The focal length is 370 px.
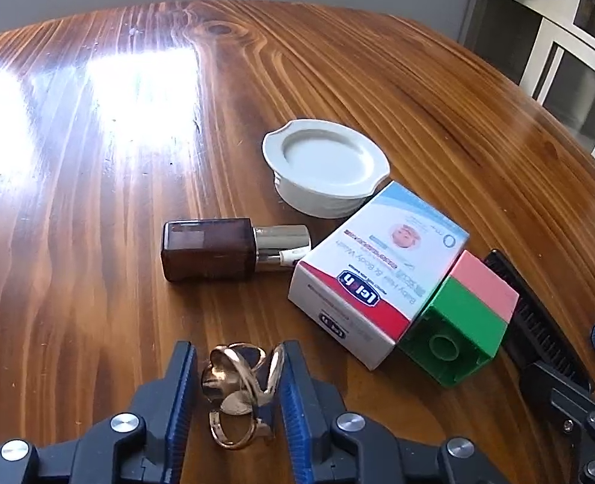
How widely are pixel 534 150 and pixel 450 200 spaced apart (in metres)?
0.185

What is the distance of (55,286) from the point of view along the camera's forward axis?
0.132 meters

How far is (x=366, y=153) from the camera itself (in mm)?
193

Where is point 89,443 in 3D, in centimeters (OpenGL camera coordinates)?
(-4.2, -4.3, -6.1)

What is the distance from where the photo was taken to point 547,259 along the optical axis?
203mm

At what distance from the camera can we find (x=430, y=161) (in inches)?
9.61

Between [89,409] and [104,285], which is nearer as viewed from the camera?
[89,409]

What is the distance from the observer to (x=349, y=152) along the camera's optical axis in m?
0.196

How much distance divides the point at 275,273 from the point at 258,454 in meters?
0.076

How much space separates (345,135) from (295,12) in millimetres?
396

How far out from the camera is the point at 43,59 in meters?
0.292

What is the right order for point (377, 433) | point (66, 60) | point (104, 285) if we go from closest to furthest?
point (377, 433), point (104, 285), point (66, 60)

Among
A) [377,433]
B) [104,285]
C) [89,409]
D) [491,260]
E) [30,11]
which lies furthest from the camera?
[30,11]

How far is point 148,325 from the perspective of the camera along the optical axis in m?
0.130

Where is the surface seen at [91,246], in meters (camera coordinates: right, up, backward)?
(-0.093, -0.001, -0.149)

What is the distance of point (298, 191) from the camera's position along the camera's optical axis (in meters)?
0.170

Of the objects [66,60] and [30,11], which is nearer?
[66,60]

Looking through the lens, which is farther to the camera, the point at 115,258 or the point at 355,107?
the point at 355,107

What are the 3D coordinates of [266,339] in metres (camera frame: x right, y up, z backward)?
(-0.011, -0.037, -0.137)

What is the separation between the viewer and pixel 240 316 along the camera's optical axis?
14.1 centimetres

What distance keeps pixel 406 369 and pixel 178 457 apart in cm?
9.7

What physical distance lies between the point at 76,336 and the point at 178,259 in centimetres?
5.1

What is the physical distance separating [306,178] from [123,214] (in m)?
0.090
